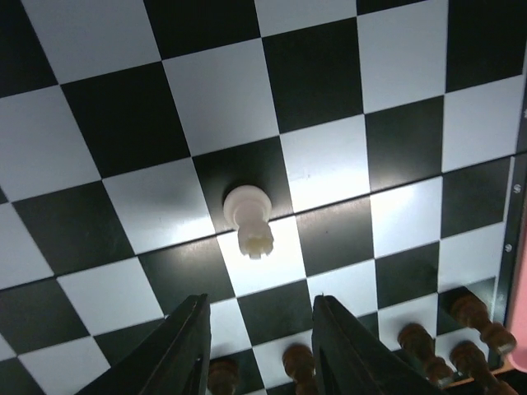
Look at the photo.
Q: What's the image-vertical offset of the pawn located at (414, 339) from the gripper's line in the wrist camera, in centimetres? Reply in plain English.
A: Nudge it 5.9 cm down.
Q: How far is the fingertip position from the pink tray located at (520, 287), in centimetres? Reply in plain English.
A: Around 15.7 cm to the pink tray.
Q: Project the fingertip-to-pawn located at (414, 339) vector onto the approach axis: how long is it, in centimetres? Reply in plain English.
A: That'd be 4.3 cm.
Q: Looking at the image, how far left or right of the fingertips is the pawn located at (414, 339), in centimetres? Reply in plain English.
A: 7.6 cm to the right, roughly.
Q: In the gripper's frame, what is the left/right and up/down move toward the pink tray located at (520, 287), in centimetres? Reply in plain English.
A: Move the gripper 13.7 cm to the right and 4.2 cm down.
